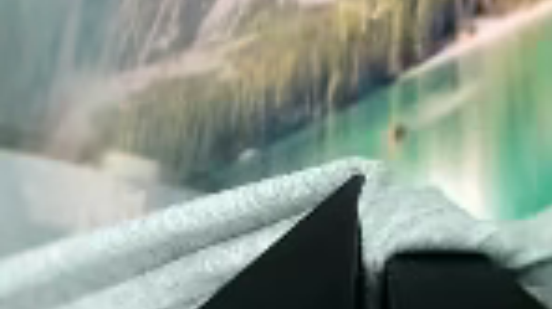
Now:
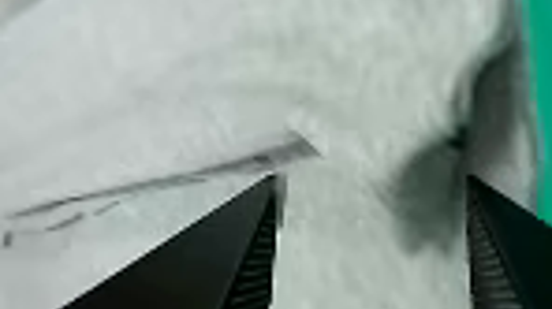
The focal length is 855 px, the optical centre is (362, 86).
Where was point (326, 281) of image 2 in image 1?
out of view
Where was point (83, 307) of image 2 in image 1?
on the gripper
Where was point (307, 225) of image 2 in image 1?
out of view
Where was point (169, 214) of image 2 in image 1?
out of view
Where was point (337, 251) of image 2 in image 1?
out of view
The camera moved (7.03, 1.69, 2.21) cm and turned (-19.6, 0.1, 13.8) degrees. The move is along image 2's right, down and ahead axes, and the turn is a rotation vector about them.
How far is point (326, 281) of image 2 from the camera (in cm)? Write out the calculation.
In image 1: out of view, so can't triangulate
Depth ≈ 28.8 cm
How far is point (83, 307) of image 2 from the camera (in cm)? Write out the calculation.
In image 1: it moves with the camera, so can't triangulate
Depth ≈ 15.0 cm
